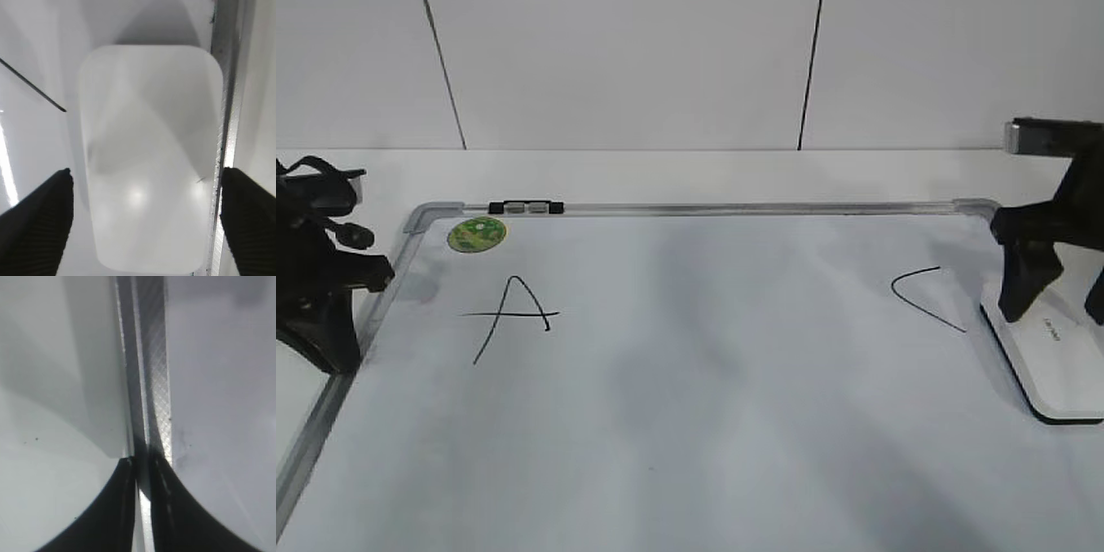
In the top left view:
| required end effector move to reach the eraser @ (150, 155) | 0.3 cm to the right, 0.3 cm up and 2.1 cm forward |
